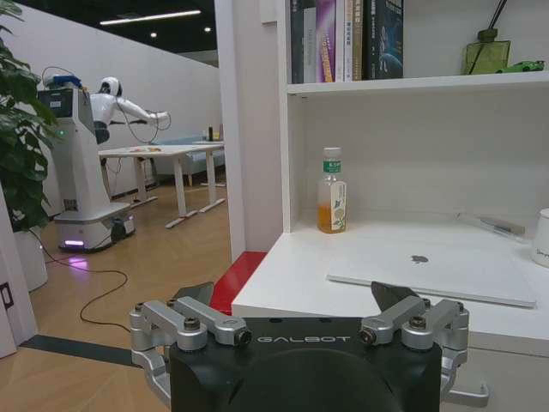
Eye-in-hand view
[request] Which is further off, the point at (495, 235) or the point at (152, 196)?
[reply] The point at (152, 196)
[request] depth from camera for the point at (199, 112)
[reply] 5.80 m
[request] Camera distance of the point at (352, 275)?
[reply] 0.54 m
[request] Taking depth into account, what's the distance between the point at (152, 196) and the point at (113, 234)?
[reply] 1.75 m
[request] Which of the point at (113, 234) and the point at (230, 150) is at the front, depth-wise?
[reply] The point at (230, 150)
